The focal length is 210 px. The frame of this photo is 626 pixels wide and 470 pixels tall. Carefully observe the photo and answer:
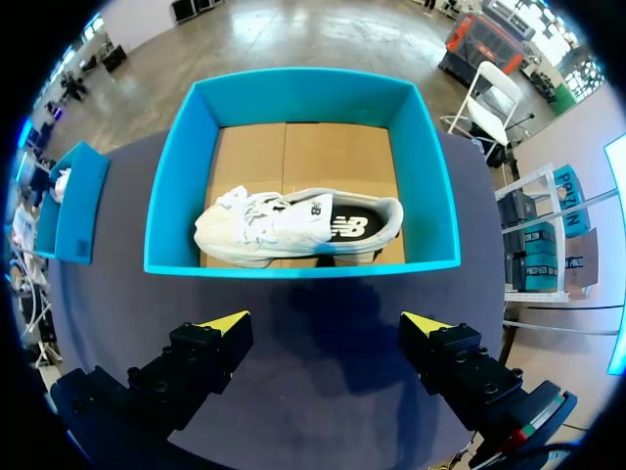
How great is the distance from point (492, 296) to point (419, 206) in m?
0.32

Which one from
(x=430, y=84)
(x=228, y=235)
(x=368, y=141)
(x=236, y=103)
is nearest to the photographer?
(x=228, y=235)

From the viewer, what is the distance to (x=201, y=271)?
0.17 m

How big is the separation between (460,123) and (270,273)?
2.20 m

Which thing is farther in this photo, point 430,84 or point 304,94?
point 430,84

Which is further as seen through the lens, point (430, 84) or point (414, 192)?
point (430, 84)

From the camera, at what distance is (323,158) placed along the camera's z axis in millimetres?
353

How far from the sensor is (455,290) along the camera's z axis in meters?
0.35

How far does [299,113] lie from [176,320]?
1.477 ft

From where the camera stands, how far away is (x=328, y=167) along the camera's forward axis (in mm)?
351

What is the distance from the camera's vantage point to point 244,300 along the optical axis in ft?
1.00

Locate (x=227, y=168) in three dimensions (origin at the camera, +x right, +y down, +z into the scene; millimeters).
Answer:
(-182, -132, 330)

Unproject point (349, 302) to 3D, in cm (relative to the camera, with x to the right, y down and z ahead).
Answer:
(3.7, 10.0, 32.4)

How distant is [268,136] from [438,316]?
476 millimetres

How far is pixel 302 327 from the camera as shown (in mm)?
310

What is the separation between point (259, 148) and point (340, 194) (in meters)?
0.20

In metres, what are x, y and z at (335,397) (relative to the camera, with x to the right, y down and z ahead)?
(0.015, 0.282, 0.294)

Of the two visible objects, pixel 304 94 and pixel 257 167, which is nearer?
pixel 304 94

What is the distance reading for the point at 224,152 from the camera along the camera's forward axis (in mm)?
334

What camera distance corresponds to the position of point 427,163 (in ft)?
0.84

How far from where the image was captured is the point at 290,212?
0.745 ft

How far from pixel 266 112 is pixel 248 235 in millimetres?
249

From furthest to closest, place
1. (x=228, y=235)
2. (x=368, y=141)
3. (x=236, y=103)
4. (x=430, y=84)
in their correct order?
(x=430, y=84)
(x=368, y=141)
(x=236, y=103)
(x=228, y=235)
